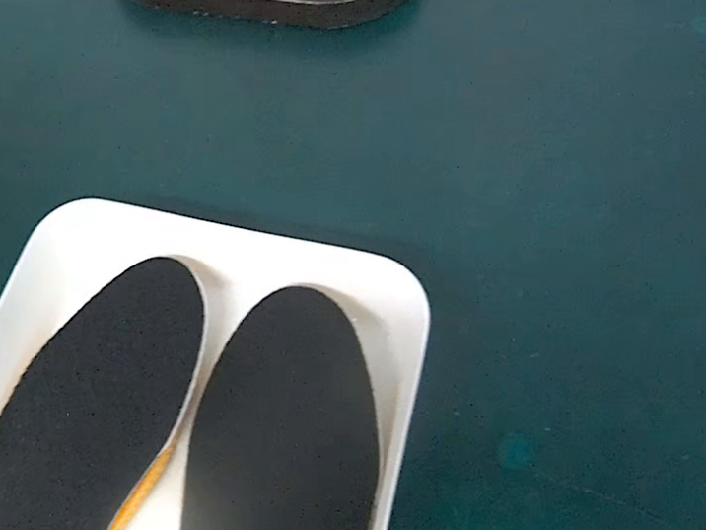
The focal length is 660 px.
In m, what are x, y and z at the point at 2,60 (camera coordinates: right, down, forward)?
(-0.236, -0.129, 0.411)

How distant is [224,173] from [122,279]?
9.2cm

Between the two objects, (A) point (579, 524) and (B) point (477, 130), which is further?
(B) point (477, 130)

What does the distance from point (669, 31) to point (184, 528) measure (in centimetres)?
37.1

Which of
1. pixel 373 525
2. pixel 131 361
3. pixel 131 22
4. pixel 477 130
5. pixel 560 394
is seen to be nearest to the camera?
pixel 373 525

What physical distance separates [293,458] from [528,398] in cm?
11.0

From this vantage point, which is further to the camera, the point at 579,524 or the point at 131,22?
the point at 131,22

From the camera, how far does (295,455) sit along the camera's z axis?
27.3cm

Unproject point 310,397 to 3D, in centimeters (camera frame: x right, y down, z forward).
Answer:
(-2.1, 5.3, 28.6)

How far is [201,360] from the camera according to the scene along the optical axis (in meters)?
0.307

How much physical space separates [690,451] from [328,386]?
15.0 cm

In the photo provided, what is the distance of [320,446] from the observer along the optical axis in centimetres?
27.6

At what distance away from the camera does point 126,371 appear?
284 millimetres

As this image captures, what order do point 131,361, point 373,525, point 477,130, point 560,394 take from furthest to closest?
point 477,130, point 560,394, point 131,361, point 373,525

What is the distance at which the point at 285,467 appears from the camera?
0.270m

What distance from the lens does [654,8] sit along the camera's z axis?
44.4 centimetres

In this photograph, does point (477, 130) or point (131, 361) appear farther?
point (477, 130)

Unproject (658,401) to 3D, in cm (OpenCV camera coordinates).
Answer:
(12.5, 5.6, 32.1)

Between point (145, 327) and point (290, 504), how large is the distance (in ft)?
0.328

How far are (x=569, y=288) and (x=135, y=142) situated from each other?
243 mm

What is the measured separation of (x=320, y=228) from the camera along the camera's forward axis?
0.356m

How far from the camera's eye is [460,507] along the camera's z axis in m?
0.291

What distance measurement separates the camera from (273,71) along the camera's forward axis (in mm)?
411
